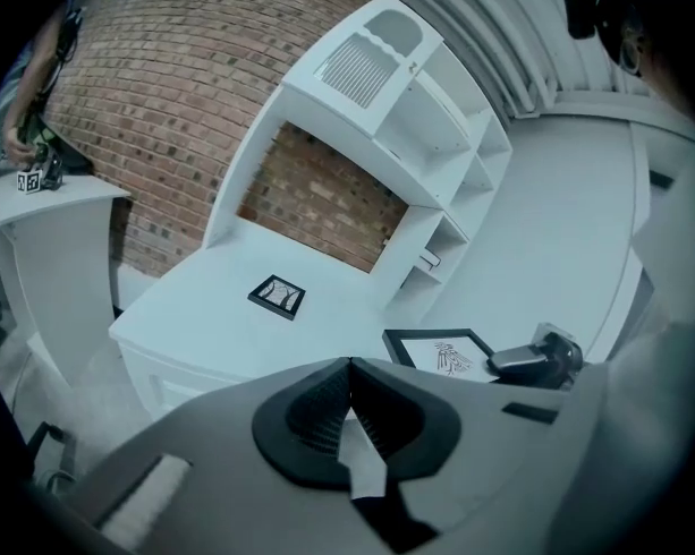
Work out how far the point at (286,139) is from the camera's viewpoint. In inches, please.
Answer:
The camera is 23.4 in from the point at (286,139).
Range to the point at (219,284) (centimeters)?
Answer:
The point at (219,284) sits about 33.4 cm away.
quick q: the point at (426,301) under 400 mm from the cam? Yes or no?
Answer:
no
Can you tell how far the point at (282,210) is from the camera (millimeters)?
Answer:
723 mm from the camera.
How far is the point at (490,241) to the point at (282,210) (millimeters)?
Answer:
Estimated: 1037 mm.
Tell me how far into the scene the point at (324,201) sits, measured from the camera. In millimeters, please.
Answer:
It's 766 mm away.
